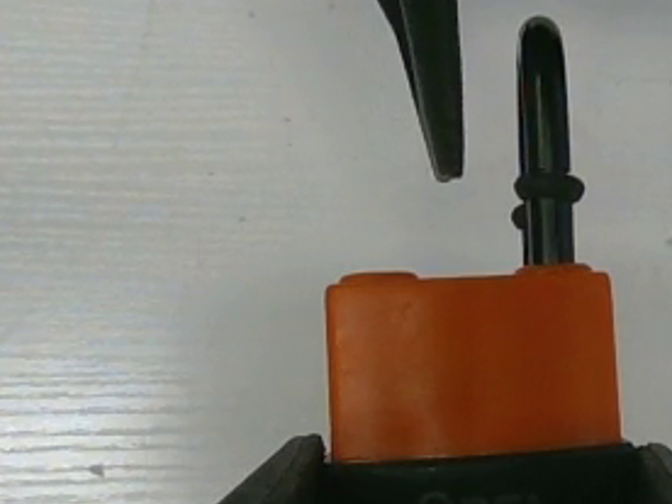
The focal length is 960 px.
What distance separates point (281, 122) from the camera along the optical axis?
280 millimetres

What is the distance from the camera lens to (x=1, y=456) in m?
0.260

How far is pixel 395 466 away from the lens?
129 millimetres

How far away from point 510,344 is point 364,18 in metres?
0.177

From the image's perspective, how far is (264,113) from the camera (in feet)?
0.920

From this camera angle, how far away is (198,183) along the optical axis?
275 millimetres

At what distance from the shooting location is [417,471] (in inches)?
5.04

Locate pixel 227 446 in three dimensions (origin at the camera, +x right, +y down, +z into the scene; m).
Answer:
(-0.029, 0.054, 0.265)

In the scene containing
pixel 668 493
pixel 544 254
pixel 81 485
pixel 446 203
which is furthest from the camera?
pixel 446 203

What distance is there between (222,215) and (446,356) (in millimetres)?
153

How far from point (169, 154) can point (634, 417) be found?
6.09 inches

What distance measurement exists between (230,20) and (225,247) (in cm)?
6.4

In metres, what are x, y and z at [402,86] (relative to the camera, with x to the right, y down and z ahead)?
(0.020, -0.048, 0.286)

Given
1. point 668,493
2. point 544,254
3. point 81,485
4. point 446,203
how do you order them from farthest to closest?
point 446,203 > point 81,485 > point 544,254 > point 668,493

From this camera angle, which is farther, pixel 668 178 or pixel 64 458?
pixel 668 178

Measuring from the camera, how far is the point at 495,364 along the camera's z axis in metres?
0.130

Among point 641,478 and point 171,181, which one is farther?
point 171,181

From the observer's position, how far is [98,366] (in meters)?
0.265

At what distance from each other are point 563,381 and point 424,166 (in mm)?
158

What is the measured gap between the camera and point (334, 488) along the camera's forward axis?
13.1 centimetres

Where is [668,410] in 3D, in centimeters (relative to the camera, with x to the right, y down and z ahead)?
(10.1, 4.8, 27.9)

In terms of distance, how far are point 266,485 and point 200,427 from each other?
14.6 cm

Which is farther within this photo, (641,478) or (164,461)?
(164,461)
